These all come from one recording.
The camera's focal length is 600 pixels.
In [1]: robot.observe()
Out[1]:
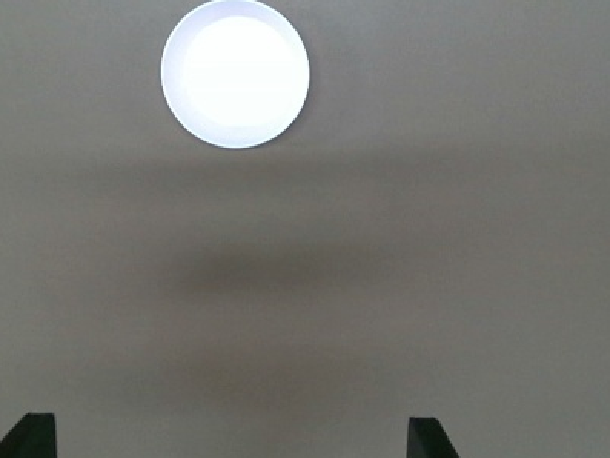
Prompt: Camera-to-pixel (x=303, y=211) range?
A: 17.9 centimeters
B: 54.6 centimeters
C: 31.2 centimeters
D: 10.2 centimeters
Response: B

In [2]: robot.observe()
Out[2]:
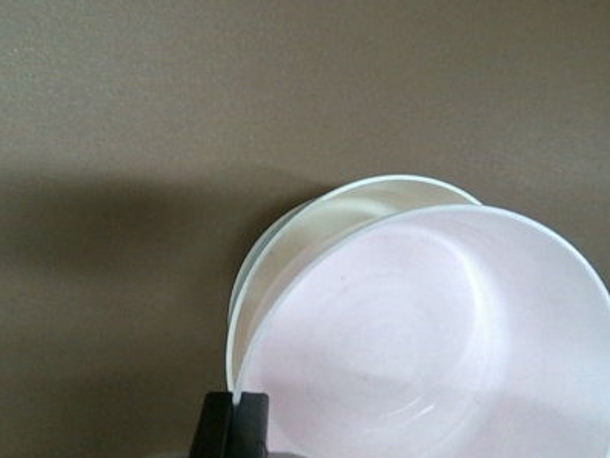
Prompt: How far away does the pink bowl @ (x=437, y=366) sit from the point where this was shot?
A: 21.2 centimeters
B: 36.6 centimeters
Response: A

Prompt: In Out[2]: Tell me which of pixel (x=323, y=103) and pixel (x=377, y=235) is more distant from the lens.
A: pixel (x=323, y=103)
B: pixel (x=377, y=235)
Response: A

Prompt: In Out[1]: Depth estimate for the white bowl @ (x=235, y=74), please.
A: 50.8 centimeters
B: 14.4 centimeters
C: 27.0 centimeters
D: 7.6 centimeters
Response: A

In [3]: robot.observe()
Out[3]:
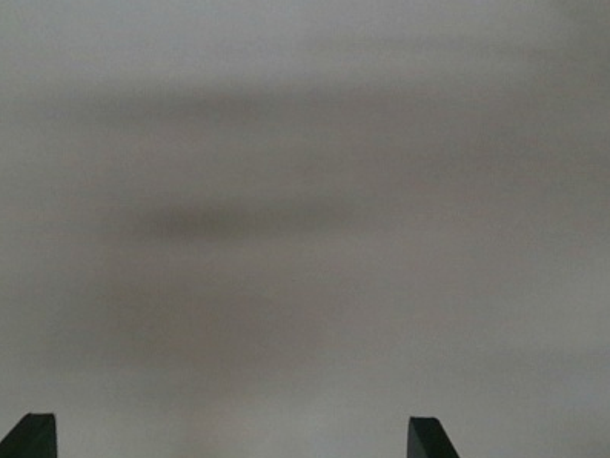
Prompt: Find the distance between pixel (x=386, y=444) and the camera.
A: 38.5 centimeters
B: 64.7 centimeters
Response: B

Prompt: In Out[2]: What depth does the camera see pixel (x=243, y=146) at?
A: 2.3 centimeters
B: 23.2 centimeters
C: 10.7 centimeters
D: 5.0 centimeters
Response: B

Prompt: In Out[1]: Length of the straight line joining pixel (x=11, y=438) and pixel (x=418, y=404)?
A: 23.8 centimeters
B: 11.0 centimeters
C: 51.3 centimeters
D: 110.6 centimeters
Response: C

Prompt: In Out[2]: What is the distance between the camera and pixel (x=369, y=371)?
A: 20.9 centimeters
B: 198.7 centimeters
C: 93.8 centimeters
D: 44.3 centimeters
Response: A

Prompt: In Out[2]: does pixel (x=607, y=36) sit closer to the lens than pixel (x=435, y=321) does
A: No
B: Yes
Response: A

